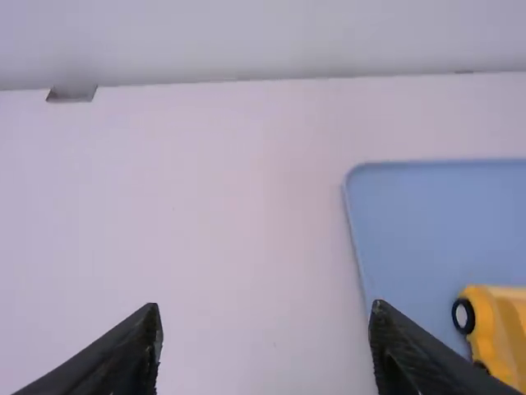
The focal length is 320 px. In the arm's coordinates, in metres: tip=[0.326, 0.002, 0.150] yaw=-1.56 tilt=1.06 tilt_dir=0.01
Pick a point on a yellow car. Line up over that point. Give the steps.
Yellow car: at (488, 314)
Where the gripper would land: (269, 385)
Gap right in the image ≈ 0.166 m
Gap up in the image ≈ 0.041 m
Image right, in the arm's axes = (cos(yaw), sin(yaw)) = (cos(-1.56), sin(-1.56)) = (0.011, -1.000)
Image up, in the arm's axes = (-sin(yaw), cos(yaw)) = (1.000, 0.011)
Move = gap right × image right + gap up × image up = 0.166 × (0.011, -1.000) + 0.041 × (1.000, 0.011) = (0.043, -0.166) m
Target = tip + move = (0.326, 0.002) + (0.043, -0.166) = (0.369, -0.164) m
Length of the move = √(0.043² + (-0.166)²) = 0.171 m
Lined up to begin with (within 0.02 m)? 0.171 ≥ 0.02, so no
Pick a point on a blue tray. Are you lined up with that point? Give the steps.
Blue tray: at (439, 226)
Where the gripper would land: (269, 385)
Gap right in the image ≈ 0.172 m
Gap up in the image ≈ 0.137 m
Image right, in the arm's axes = (cos(yaw), sin(yaw)) = (cos(-1.56), sin(-1.56)) = (0.011, -1.000)
Image up, in the arm's axes = (-sin(yaw), cos(yaw)) = (1.000, 0.011)
Move = gap right × image right + gap up × image up = 0.172 × (0.011, -1.000) + 0.137 × (1.000, 0.011) = (0.139, -0.170) m
Target = tip + move = (0.326, 0.002) + (0.139, -0.170) = (0.465, -0.168) m
Length of the move = √(0.139² + (-0.170)²) = 0.220 m
Lined up (within 0.02 m)? 0.220 ≥ 0.02, so no
